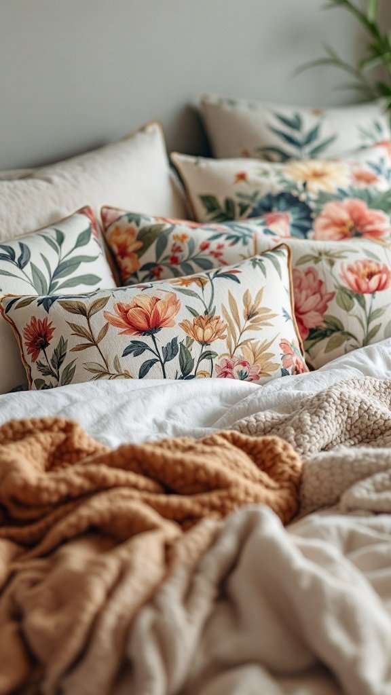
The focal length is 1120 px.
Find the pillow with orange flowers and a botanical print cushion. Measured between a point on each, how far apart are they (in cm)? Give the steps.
Pillow with orange flowers: pixel (178, 243), depth ≈ 219.5 cm
Botanical print cushion: pixel (290, 127), depth ≈ 262.2 cm
Difference in the image plane ≈ 40.2 cm
Depth difference = 262.2 − 219.5 = 42.7 cm
Total distance = √(difference in the image plane² + depth difference²) = √(40.2² + 42.7²) = 58.6 cm
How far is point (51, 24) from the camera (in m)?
2.39
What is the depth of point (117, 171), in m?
2.34
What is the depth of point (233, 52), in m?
2.67
